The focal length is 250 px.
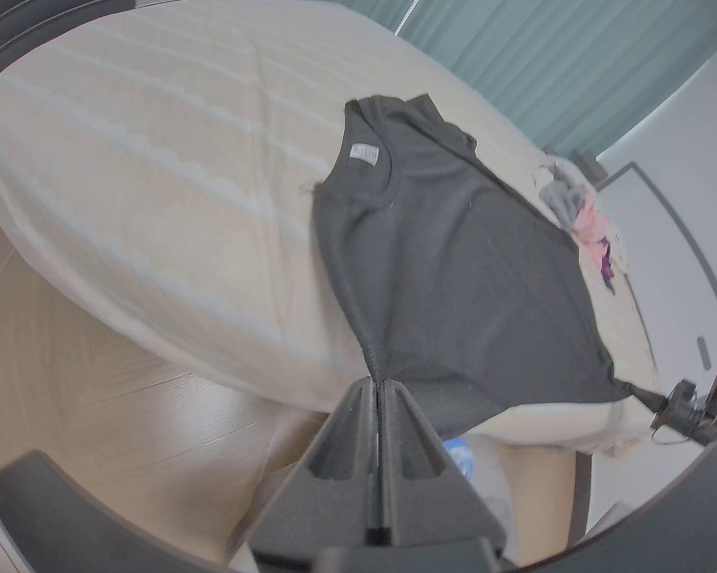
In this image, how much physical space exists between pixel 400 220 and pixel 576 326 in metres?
0.367

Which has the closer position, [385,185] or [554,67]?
[385,185]

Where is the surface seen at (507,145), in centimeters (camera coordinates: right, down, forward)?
(47.3, -44.2, 62.4)

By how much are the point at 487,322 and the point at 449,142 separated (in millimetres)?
310

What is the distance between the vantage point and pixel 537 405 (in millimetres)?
229

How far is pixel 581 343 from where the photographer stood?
0.315 meters

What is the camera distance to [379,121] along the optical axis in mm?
287

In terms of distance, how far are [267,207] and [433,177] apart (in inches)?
8.73

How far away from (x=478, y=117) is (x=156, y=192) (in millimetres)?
838

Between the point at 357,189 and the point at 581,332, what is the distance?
1.442 feet

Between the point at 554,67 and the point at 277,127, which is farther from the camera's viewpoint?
the point at 554,67

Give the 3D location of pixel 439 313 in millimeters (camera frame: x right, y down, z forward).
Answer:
(69, 24, 207)

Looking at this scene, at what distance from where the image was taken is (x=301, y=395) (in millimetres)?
205

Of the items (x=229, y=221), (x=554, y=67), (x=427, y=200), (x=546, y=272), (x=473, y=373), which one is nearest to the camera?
(x=229, y=221)

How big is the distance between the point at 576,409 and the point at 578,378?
0.150 ft

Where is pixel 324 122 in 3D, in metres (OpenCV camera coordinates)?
(-0.042, -0.186, 0.244)

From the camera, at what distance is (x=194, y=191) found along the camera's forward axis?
5.86 inches

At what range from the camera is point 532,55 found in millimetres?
857

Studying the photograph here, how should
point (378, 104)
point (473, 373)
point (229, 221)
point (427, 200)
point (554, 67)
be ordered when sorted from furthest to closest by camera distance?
1. point (554, 67)
2. point (378, 104)
3. point (427, 200)
4. point (473, 373)
5. point (229, 221)

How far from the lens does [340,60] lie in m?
0.348

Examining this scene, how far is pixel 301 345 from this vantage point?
16.2cm

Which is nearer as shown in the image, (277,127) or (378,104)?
(277,127)

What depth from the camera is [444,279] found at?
0.741 feet
